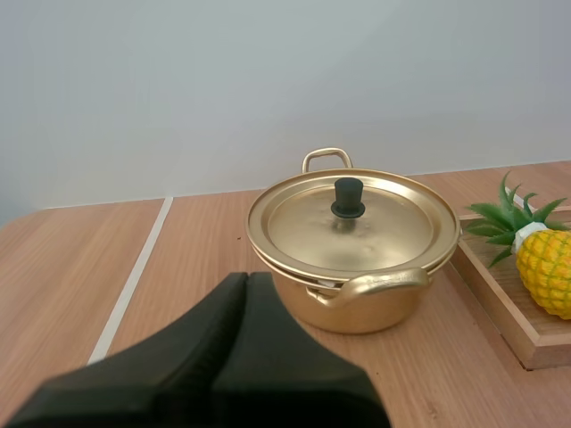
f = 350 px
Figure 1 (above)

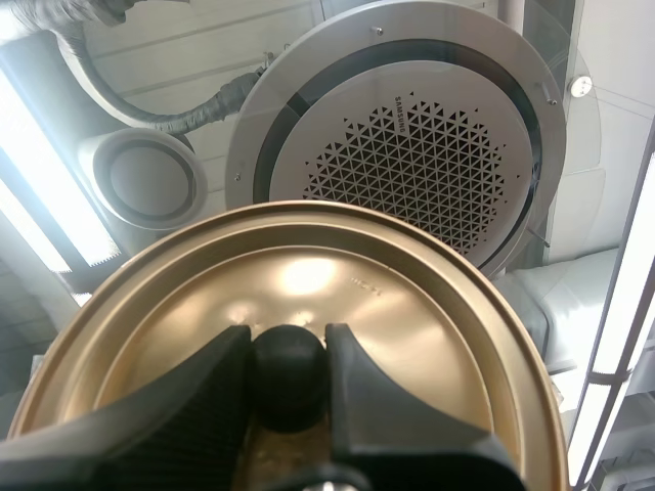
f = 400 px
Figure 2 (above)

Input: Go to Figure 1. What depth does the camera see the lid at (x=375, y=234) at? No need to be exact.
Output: 10 inches
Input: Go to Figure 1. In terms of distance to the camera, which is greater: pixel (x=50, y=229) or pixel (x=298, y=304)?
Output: Pixel (x=50, y=229)
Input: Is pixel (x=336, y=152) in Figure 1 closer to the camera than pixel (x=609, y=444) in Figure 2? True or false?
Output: True
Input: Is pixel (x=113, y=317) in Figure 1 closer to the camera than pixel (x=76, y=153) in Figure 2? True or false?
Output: True
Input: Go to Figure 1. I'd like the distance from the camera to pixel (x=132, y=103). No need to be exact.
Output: 17 inches
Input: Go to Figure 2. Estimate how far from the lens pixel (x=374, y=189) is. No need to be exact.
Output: 41 inches
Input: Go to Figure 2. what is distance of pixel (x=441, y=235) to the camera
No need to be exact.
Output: 46 inches
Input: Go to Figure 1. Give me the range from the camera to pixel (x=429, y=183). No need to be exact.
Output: 19 inches
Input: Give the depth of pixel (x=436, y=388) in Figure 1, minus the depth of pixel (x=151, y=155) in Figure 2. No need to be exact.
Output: -34 inches
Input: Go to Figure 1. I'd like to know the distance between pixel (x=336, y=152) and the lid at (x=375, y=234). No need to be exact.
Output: 5 inches
